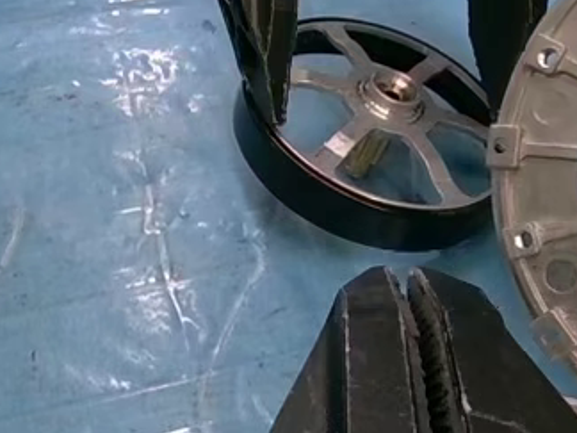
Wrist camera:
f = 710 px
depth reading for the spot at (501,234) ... 0.125 m
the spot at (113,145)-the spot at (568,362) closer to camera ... the spot at (568,362)
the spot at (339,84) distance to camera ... 0.212 m
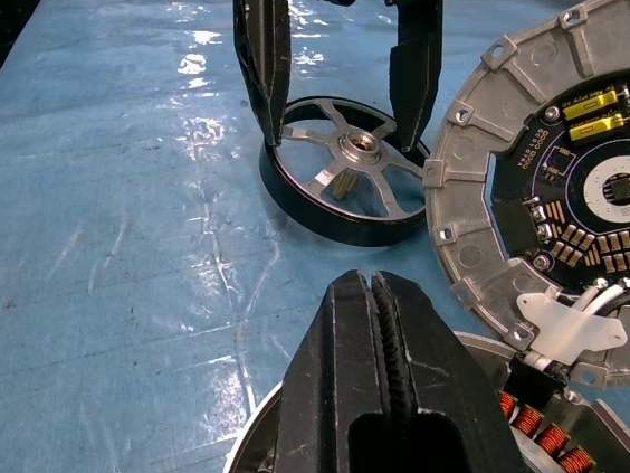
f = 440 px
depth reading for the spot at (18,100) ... 0.300 m
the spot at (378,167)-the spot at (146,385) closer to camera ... the spot at (146,385)
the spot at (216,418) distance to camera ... 0.137 m
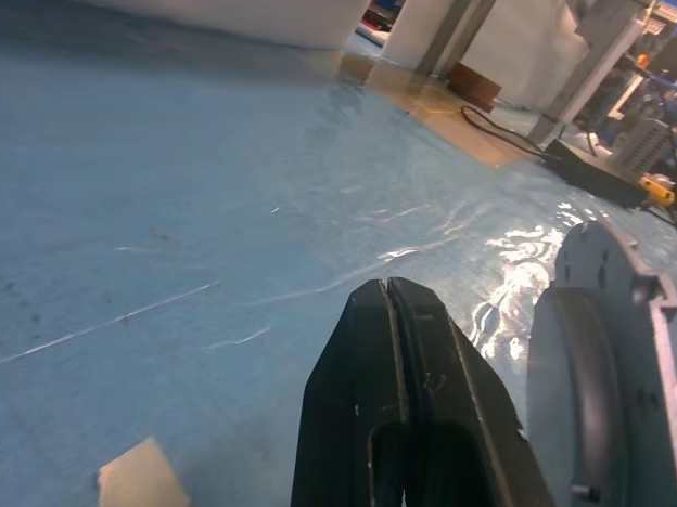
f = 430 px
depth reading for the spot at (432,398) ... 0.061 m
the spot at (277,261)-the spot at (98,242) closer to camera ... the spot at (98,242)
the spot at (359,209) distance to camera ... 0.318 m
